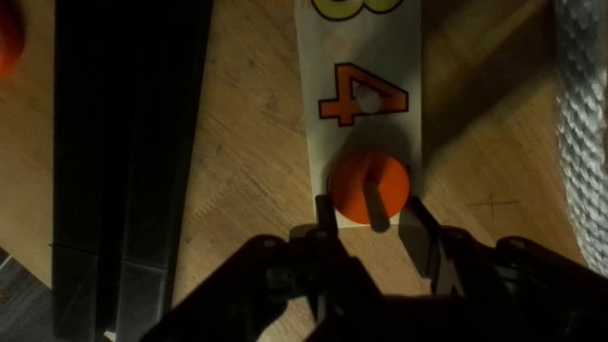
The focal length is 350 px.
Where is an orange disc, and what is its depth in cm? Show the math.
Position in the image: (370, 166)
Opposite edges: (332, 197), (408, 175)
Size in the image = √((408 - 332)² + (197 - 175)²) = 79 px
Real size ≈ 3.5 cm
Distance from the camera = focal length · real size / size in the image = 350 · 3.5 / 79 = 15.5 cm
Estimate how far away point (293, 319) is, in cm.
21.3
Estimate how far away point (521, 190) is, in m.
0.178
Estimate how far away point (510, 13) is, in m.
0.154
